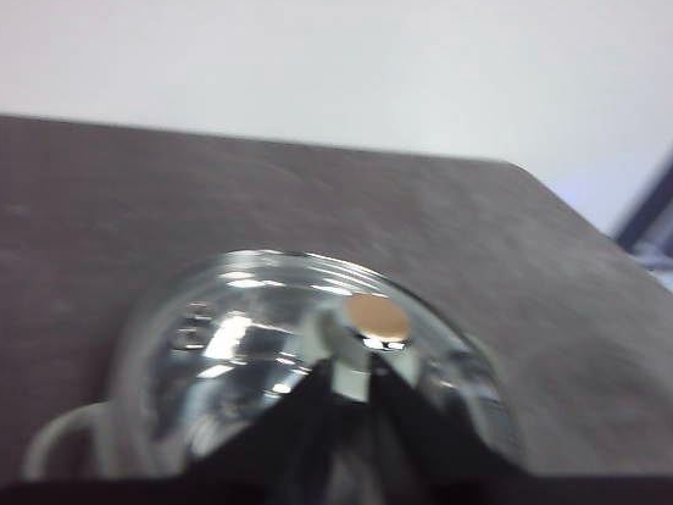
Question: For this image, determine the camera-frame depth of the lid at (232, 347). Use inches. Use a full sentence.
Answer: In camera coordinates, the lid at (232, 347) has a depth of 13.4 inches.

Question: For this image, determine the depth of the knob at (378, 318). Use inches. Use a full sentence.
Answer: In camera coordinates, the knob at (378, 318) has a depth of 11.1 inches.

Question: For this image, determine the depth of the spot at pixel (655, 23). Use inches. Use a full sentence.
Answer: In camera coordinates, the spot at pixel (655, 23) has a depth of 41.2 inches.

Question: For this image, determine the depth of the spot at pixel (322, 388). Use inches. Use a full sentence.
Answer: In camera coordinates, the spot at pixel (322, 388) has a depth of 4.4 inches.

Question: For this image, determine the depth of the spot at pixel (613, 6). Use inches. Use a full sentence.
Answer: In camera coordinates, the spot at pixel (613, 6) has a depth of 38.5 inches.

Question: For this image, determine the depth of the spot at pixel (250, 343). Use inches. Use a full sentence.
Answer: In camera coordinates, the spot at pixel (250, 343) has a depth of 13.7 inches.

